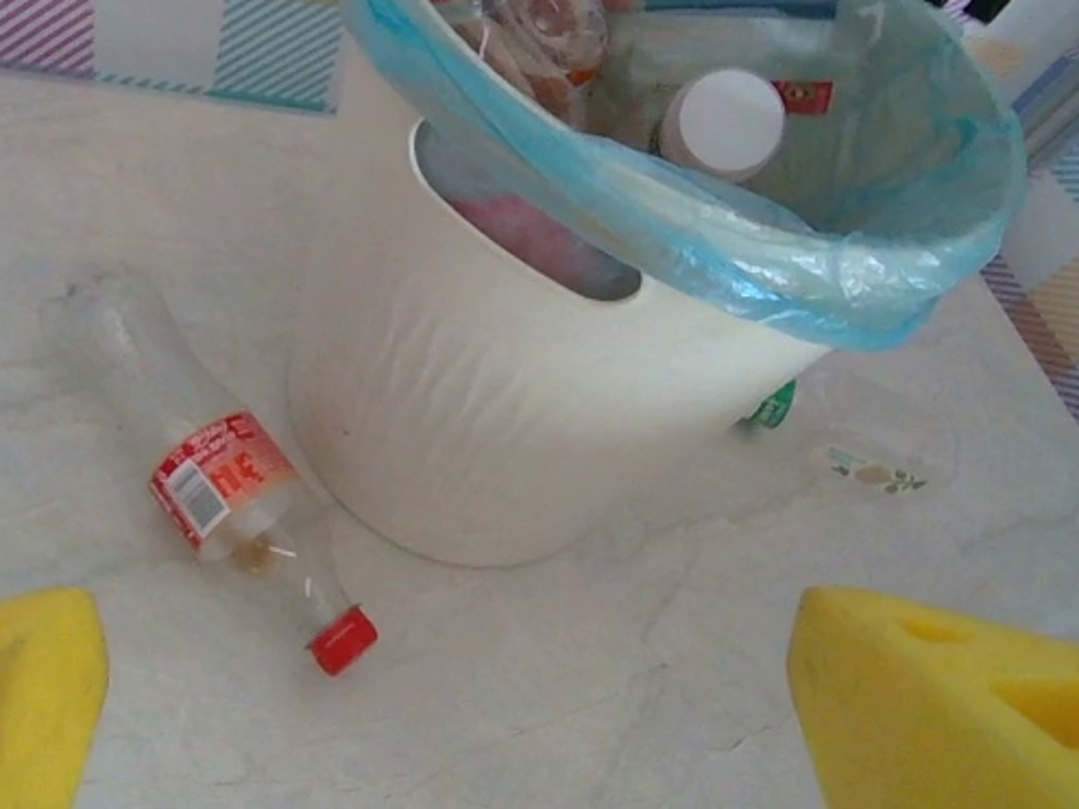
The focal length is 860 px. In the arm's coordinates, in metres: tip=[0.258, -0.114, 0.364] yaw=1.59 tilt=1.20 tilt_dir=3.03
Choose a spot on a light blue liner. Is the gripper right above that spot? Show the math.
Light blue liner: at (846, 275)
Going straight down, the gripper lands: below the image
Gap right in the image ≈ 0.142 m
Gap up in the image ≈ 0.139 m
Image right, in the arm's axes = (cos(yaw), sin(yaw)) = (cos(1.59), sin(1.59)) = (-0.019, 1.000)
Image up, in the arm's axes = (-sin(yaw), cos(yaw)) = (-1.000, -0.019)
Move = gap right * image right + gap up * image up = 0.142 * (-0.019, 1.000) + 0.139 * (-1.000, -0.019) = (-0.142, 0.139) m
Target = tip + move = (0.258, -0.114) + (-0.142, 0.139) = (0.116, 0.025) m
Distance to move = sqrt((-0.142)^2 + 0.139^2) = 0.199 m
Lined up (within 0.02 m)? 0.199 >= 0.02, so no
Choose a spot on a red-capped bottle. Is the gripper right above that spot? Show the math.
Red-capped bottle: at (219, 487)
Going straight down, the gripper lands: below the image
Gap right in the image ≈ -0.015 m
Gap up in the image ≈ 0.168 m
Image right, in the arm's axes = (cos(yaw), sin(yaw)) = (cos(1.59), sin(1.59)) = (-0.019, 1.000)
Image up, in the arm's axes = (-sin(yaw), cos(yaw)) = (-1.000, -0.019)
Move = gap right * image right + gap up * image up = -0.015 * (-0.019, 1.000) + 0.168 * (-1.000, -0.019) = (-0.168, -0.018) m
Target = tip + move = (0.258, -0.114) + (-0.168, -0.018) = (0.090, -0.132) m
Distance to move = sqrt((-0.168)^2 + (-0.018)^2) = 0.169 m
Lined up (within 0.02 m)? 0.169 >= 0.02, so no
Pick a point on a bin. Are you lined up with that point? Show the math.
Bin: at (476, 417)
Going straight down, the gripper lands: below the image
Gap right in the image ≈ 0.077 m
Gap up in the image ≈ 0.165 m
Image right, in the arm's axes = (cos(yaw), sin(yaw)) = (cos(1.59), sin(1.59)) = (-0.019, 1.000)
Image up, in the arm's axes = (-sin(yaw), cos(yaw)) = (-1.000, -0.019)
Move = gap right * image right + gap up * image up = 0.077 * (-0.019, 1.000) + 0.165 * (-1.000, -0.019) = (-0.166, 0.074) m
Target = tip + move = (0.258, -0.114) + (-0.166, 0.074) = (0.092, -0.040) m
Distance to move = sqrt((-0.166)^2 + 0.074^2) = 0.182 m
Lined up (within 0.02 m)? 0.182 >= 0.02, so no
